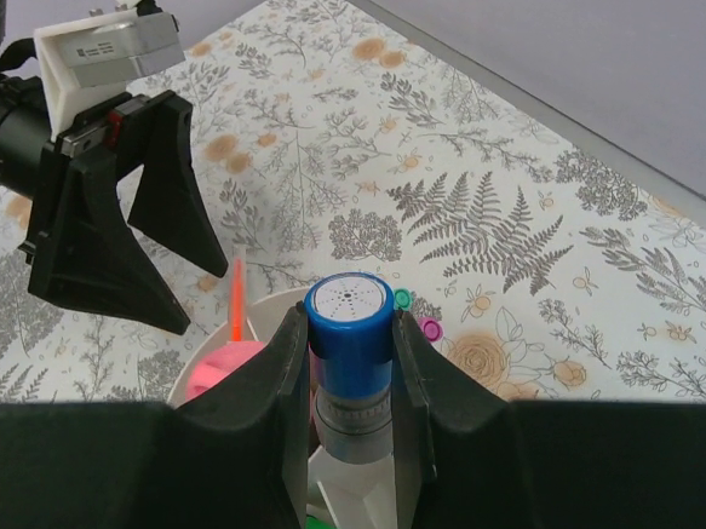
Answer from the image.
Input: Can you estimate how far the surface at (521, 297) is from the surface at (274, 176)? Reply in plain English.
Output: The distance from the surface at (274, 176) to the surface at (521, 297) is 26.4 cm.
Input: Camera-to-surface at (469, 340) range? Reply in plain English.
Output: The surface at (469, 340) lies at roughly 32.4 cm from the camera.
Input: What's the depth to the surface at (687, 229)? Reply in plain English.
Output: As far as I can tell, the surface at (687, 229) is 32.1 cm from the camera.
